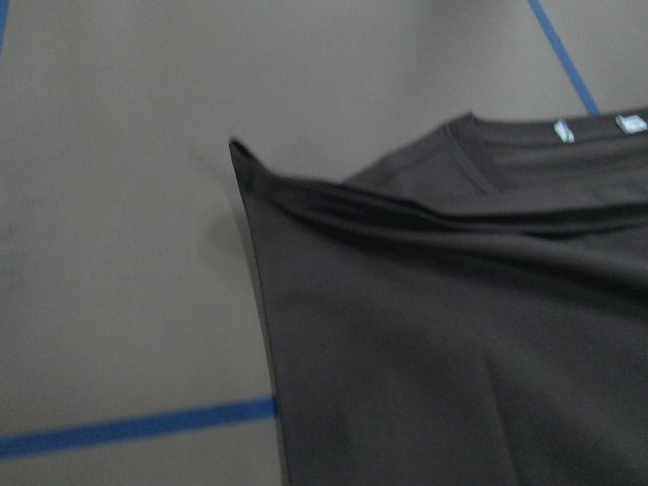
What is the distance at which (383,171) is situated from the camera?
0.28 metres

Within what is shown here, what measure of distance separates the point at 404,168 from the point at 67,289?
0.20 metres

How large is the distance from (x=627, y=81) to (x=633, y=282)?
0.17 meters

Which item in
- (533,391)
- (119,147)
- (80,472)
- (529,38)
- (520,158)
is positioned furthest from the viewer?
(529,38)

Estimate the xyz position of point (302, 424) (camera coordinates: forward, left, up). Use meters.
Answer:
(0.220, 0.010, -0.084)

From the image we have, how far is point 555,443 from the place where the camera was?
22.6 cm

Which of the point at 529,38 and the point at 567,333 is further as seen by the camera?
the point at 529,38

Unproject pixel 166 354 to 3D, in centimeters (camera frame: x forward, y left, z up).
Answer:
(22.7, 7.6, -5.3)

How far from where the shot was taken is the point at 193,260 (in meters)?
0.25

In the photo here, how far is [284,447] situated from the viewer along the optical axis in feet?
0.71

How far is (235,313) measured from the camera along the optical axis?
9.44 inches

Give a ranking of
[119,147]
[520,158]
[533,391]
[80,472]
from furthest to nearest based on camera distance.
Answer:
[520,158] > [119,147] > [533,391] > [80,472]

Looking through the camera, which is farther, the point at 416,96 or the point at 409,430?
the point at 416,96

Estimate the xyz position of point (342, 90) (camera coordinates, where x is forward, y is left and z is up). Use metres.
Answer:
(0.312, -0.012, 0.103)

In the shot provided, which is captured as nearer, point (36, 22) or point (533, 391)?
point (533, 391)

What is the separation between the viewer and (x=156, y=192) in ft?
0.87

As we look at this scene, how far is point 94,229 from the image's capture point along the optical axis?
252 millimetres

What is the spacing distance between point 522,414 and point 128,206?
23.3 centimetres

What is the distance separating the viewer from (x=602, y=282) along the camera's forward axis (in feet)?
0.87

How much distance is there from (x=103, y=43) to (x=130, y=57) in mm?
22

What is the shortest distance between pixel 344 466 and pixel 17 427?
5.77 inches

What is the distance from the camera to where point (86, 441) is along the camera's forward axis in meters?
0.21

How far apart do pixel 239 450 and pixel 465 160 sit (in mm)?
210
